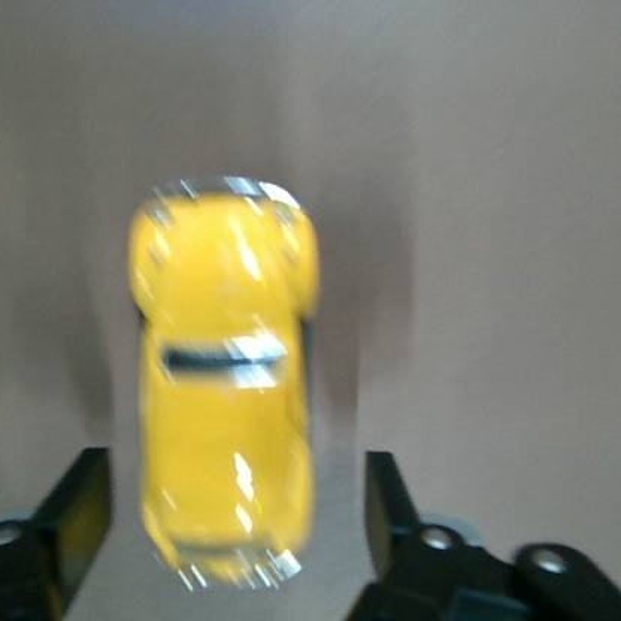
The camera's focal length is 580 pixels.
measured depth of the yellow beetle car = 12.9 cm
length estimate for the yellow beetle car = 10.0 cm
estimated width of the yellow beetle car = 3.9 cm
